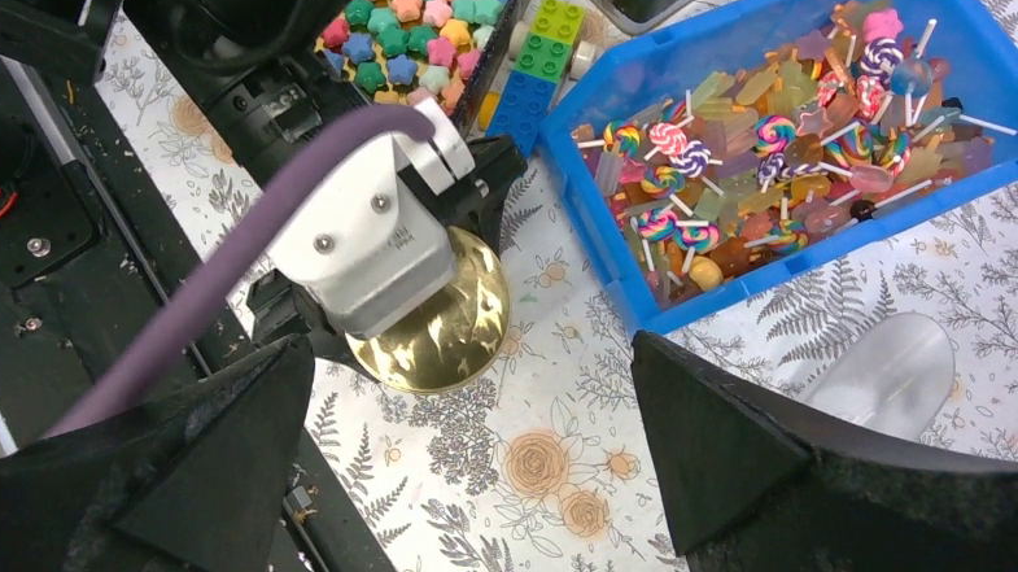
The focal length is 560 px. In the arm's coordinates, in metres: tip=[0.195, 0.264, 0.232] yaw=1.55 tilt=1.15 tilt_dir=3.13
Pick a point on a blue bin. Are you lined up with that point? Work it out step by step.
Blue bin: pixel (656, 66)
Where the gripper would land if lowered vertically: (485, 400)
Offset right in the picture: about 0.103 m
Offset up in the picture: about 0.184 m
Picture right, in the arm's axes = (cos(yaw), sin(yaw)) = (cos(1.55), sin(1.55)) = (0.021, 1.000)
Picture up, in the arm's axes = (-sin(yaw), cos(yaw)) = (-1.000, 0.021)
Move = offset right * picture right + offset up * picture up = 0.103 * (0.021, 1.000) + 0.184 * (-1.000, 0.021) = (-0.182, 0.107) m
Target = tip + move = (0.195, 0.264) + (-0.182, 0.107) = (0.013, 0.371) m
Length of the move = sqrt((-0.182)^2 + 0.107^2) = 0.211 m
Lined up (within 0.02 m)? 0.211 >= 0.02, so no
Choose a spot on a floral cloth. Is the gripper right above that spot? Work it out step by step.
Floral cloth: pixel (497, 472)
Where the gripper would land if lowered vertically: (485, 400)
Offset right in the picture: about 0.008 m
Offset up in the picture: about -0.045 m
Picture right, in the arm's axes = (cos(yaw), sin(yaw)) = (cos(1.55), sin(1.55)) = (0.021, 1.000)
Picture up, in the arm's axes = (-sin(yaw), cos(yaw)) = (-1.000, 0.021)
Move = offset right * picture right + offset up * picture up = 0.008 * (0.021, 1.000) + (-0.045) * (-1.000, 0.021) = (0.045, 0.007) m
Target = tip + move = (0.195, 0.264) + (0.045, 0.007) = (0.240, 0.271) m
Length of the move = sqrt(0.045^2 + 0.007^2) = 0.046 m
Lined up (within 0.02 m)? 0.046 >= 0.02, so no
